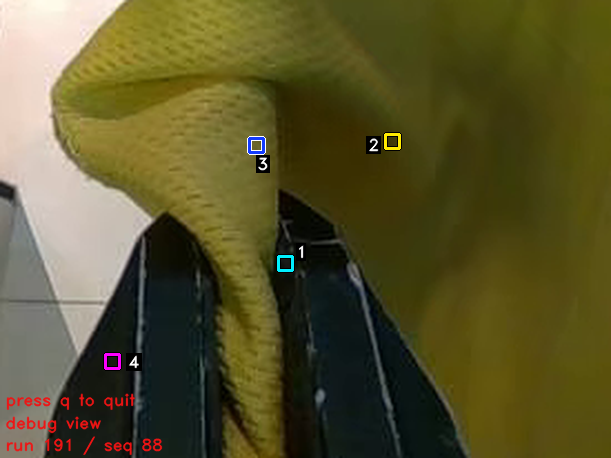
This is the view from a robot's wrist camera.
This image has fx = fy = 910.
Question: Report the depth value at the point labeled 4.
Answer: 0.074 metres

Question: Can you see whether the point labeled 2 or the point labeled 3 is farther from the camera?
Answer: The point labeled 2

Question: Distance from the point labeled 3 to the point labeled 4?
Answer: 0.025 metres

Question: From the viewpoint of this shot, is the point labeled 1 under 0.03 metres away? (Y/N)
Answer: N

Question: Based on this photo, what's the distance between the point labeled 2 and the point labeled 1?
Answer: 0.037 metres

